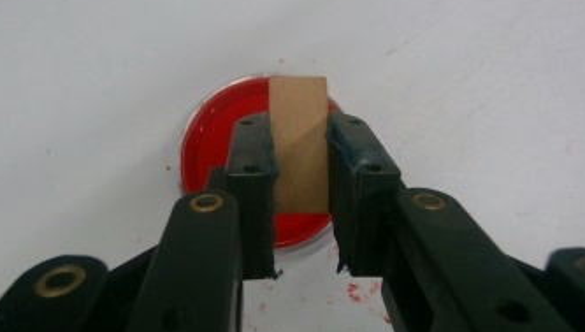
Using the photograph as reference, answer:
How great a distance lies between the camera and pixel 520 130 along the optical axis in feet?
0.59

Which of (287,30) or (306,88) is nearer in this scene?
(306,88)

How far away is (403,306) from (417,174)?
0.361ft

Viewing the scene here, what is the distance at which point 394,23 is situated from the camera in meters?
0.19

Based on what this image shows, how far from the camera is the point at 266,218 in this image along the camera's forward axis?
0.273 ft

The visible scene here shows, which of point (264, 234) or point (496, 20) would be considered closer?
point (264, 234)

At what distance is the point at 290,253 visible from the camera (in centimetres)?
17.3

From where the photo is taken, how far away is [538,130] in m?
0.18

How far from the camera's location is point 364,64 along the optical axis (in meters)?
0.19

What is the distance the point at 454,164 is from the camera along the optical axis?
17.9cm

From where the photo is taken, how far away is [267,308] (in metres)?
0.17

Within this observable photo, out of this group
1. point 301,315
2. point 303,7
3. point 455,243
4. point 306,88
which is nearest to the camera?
point 455,243

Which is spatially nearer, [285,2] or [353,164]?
[353,164]

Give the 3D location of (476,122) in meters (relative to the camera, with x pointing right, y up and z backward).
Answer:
(0.086, 0.021, -0.182)

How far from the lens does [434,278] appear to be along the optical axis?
0.06 metres

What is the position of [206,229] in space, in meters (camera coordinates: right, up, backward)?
(-0.016, -0.012, -0.069)

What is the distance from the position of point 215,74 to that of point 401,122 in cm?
9.2

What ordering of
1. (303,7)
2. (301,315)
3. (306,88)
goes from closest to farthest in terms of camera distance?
(306,88) → (301,315) → (303,7)

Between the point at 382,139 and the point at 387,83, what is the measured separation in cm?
2.8

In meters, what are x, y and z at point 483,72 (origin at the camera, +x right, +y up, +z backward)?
(0.091, 0.044, -0.185)

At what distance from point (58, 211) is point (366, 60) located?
0.16 metres

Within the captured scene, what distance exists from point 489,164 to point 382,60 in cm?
7.0

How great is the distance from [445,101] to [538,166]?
5.1 centimetres
